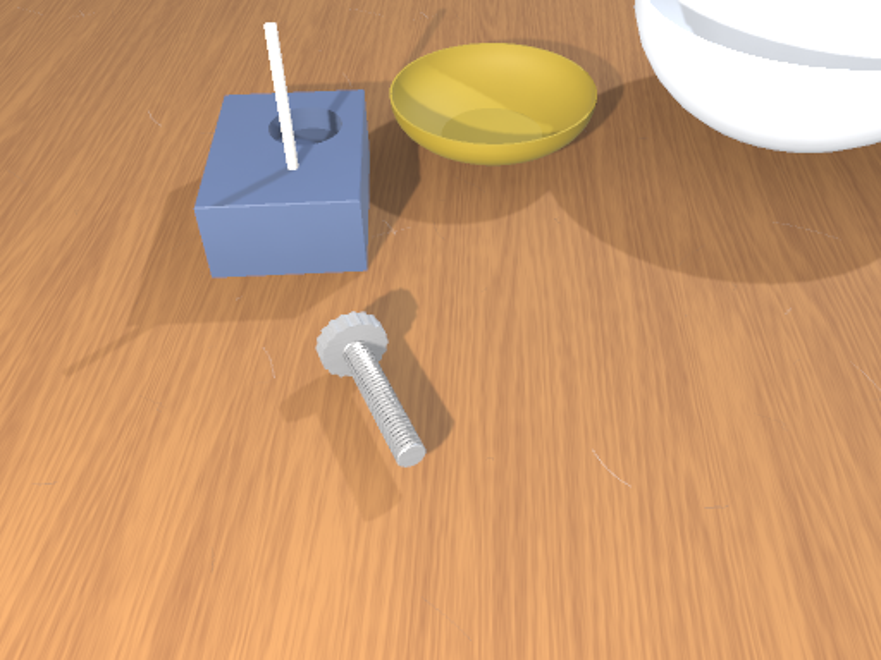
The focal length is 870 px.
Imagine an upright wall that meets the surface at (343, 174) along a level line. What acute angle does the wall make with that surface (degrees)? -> 90
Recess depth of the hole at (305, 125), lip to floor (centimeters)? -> 1.0
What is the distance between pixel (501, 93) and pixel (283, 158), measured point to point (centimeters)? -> 13.8
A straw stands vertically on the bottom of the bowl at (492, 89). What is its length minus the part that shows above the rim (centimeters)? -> 2.3
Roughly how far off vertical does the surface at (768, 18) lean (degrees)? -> 41
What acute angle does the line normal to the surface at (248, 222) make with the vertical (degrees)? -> 90
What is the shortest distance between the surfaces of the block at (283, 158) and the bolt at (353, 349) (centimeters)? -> 4.7
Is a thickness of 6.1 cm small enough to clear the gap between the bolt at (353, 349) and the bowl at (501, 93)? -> yes
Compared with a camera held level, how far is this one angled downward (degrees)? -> 44
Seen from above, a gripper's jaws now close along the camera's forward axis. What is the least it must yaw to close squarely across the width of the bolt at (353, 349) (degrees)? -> 66
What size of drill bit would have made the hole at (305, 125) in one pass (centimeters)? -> 3.1
